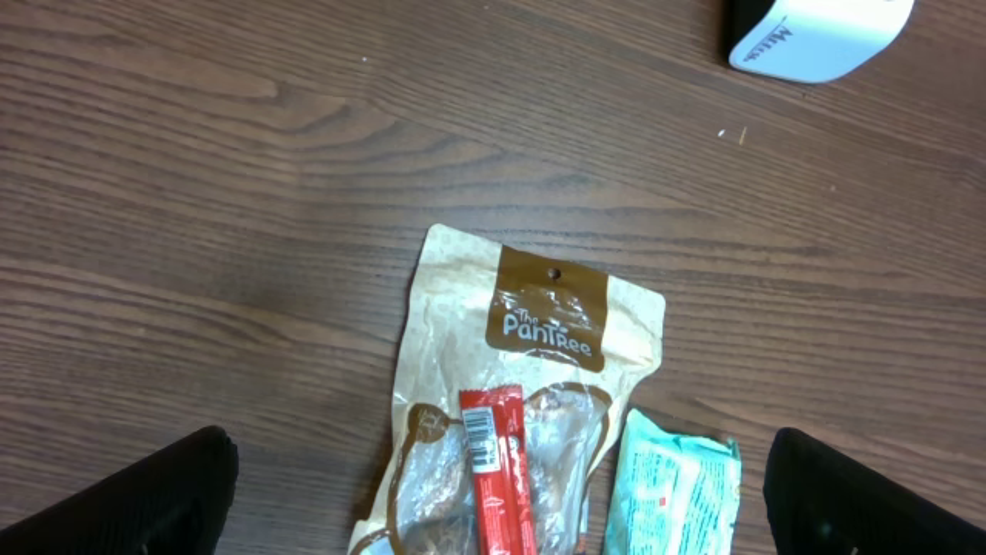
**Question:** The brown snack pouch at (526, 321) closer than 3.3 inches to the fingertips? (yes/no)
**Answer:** No

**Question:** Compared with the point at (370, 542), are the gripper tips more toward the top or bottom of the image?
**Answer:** Top

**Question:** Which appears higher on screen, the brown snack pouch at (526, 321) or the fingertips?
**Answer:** The brown snack pouch at (526, 321)

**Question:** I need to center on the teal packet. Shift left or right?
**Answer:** Right

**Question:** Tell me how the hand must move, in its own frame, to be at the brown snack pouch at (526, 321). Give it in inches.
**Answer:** Right by 0.7 inches / down by 2.7 inches / forward by 6.5 inches

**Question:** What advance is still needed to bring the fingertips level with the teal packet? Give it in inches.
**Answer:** 5.5 inches

